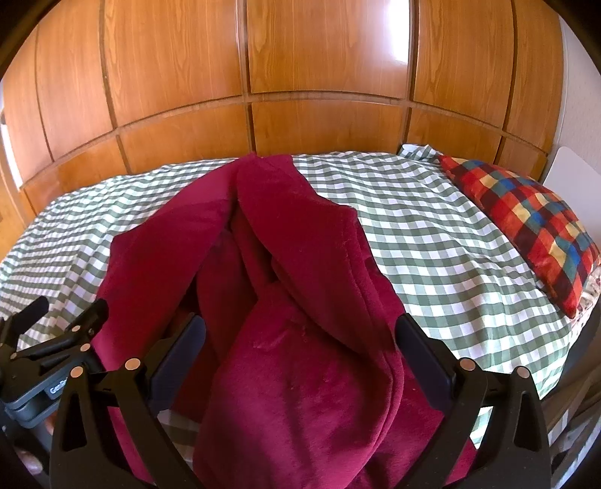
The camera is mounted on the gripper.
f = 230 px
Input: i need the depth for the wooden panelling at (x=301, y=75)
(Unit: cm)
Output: 40.6cm
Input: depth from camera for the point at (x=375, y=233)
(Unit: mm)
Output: 300mm
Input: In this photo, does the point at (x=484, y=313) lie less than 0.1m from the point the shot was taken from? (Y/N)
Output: N
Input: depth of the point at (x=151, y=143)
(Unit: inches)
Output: 18.6in
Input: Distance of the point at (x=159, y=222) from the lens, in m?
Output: 0.258m
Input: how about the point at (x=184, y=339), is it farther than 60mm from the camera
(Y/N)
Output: Y
